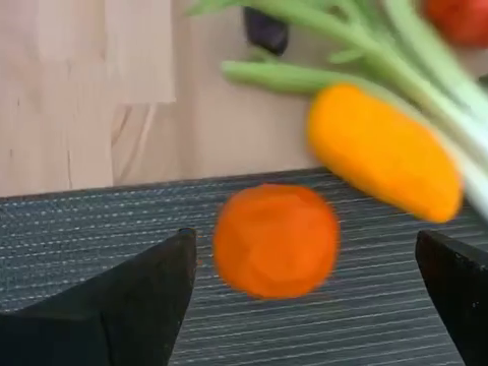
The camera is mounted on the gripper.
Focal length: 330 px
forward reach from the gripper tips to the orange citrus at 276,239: 6 centimeters
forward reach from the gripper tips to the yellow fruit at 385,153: 10 centimeters
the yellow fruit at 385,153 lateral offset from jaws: Right by 5 centimeters
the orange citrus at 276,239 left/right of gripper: Left
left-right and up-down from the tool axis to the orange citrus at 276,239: Left by 1 centimeter / down by 3 centimeters
